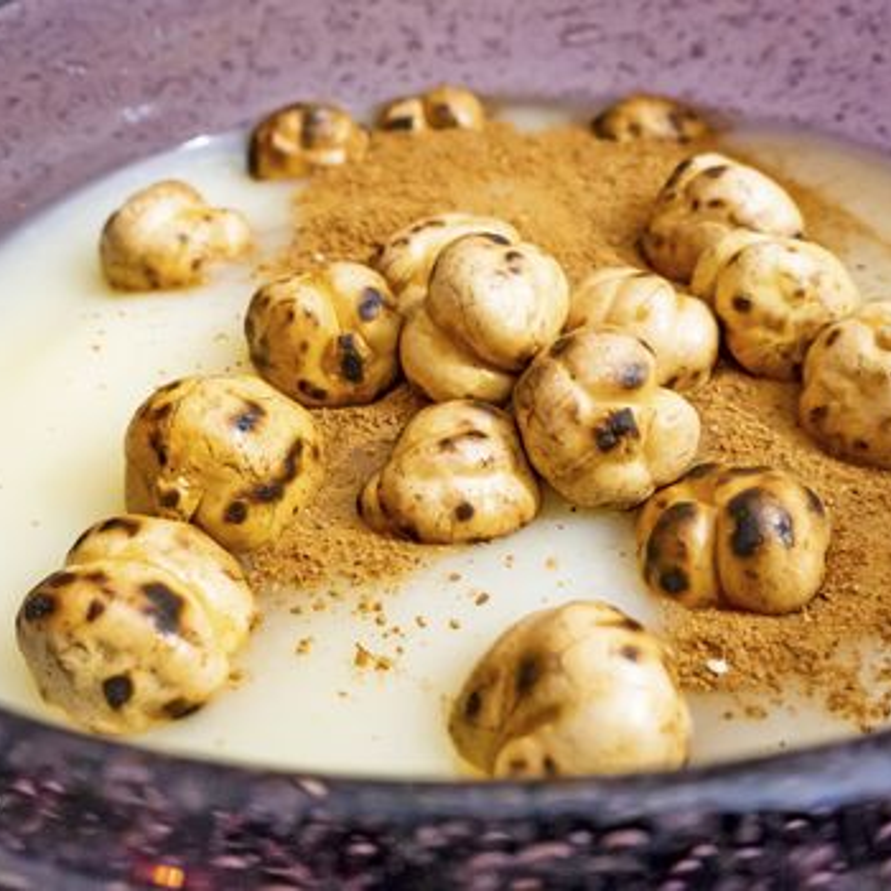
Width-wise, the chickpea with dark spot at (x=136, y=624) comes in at 1 cm.
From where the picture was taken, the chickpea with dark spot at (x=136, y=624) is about 9 cm away.
